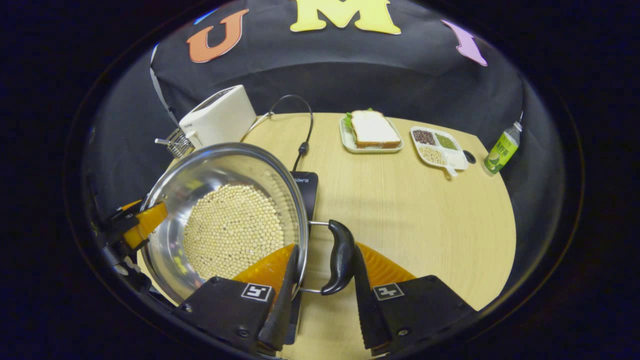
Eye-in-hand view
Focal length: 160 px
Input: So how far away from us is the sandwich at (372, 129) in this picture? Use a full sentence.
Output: From where the picture was taken, the sandwich at (372, 129) is about 34.9 centimeters away.
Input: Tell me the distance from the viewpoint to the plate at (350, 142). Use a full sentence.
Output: The plate at (350, 142) appears at a camera distance of 36.7 centimeters.
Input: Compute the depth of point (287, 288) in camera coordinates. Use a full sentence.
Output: From the viewpoint of this photo, point (287, 288) is 7.3 centimeters away.
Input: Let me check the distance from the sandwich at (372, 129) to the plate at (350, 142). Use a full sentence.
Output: Going straight from the sandwich at (372, 129) to the plate at (350, 142) covers 6.7 centimeters.
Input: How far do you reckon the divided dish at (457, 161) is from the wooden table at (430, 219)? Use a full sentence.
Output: Measured point to point, the divided dish at (457, 161) and the wooden table at (430, 219) are 21.1 centimeters apart.
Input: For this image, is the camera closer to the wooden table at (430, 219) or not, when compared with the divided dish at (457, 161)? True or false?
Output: true
